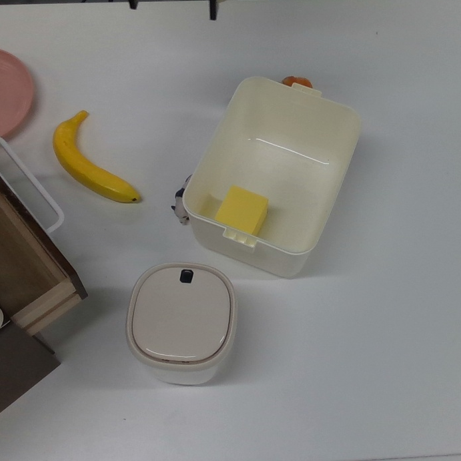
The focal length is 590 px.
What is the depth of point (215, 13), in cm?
67.2
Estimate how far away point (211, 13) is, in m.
0.669
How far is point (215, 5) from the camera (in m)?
0.663
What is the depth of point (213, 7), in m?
0.659
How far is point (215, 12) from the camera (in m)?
0.671
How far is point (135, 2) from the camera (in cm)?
67.5
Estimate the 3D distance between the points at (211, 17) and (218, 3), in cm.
2.1
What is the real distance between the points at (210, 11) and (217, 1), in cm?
1.6
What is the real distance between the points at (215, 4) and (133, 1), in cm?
9.3
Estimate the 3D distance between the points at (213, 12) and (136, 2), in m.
0.091
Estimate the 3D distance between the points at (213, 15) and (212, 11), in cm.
0.7
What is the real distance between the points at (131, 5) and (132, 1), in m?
0.007
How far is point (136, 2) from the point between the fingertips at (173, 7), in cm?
4.3
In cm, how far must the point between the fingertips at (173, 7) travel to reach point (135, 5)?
4.3
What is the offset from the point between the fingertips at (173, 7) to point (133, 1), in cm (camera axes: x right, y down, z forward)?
-4.4, -0.2, -1.5
